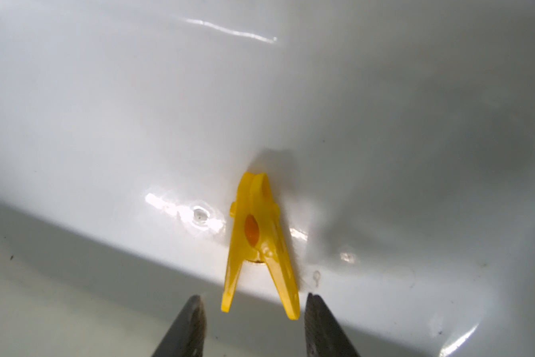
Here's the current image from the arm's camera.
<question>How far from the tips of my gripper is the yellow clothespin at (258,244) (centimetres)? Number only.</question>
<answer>2.2</answer>
